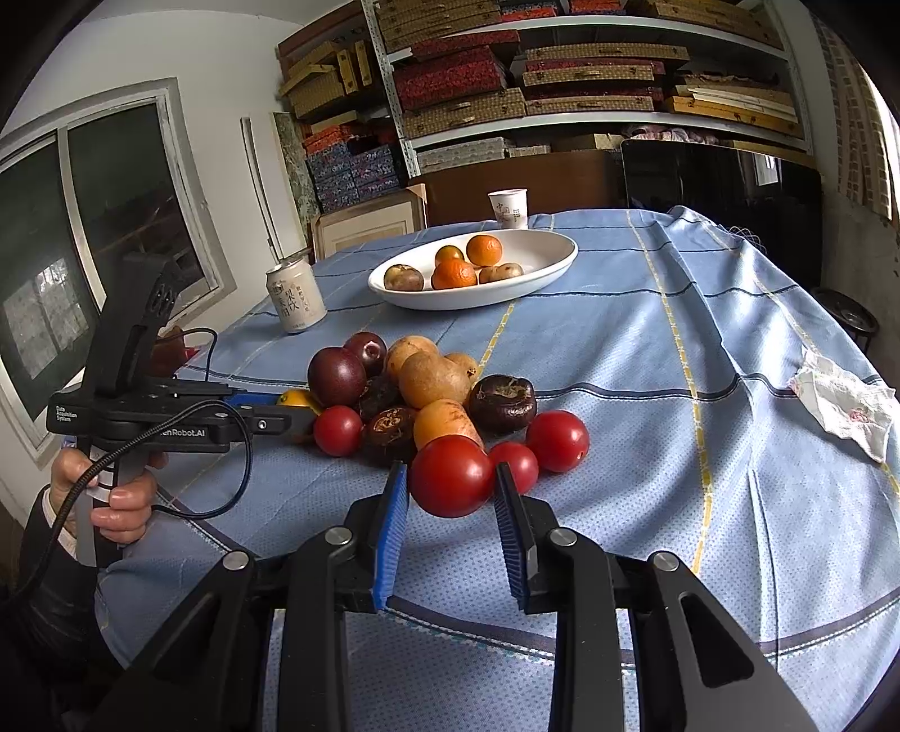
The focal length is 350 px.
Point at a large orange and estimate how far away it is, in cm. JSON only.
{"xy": [454, 273], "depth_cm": 32.3}
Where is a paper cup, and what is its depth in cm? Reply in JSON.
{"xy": [511, 204], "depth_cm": 56.7}
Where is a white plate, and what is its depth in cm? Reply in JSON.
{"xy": [545, 255], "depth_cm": 42.6}
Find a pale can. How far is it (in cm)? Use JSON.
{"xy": [292, 285], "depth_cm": 38.9}
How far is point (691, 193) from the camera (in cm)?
92.9
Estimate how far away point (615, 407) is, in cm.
19.7
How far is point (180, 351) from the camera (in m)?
0.662
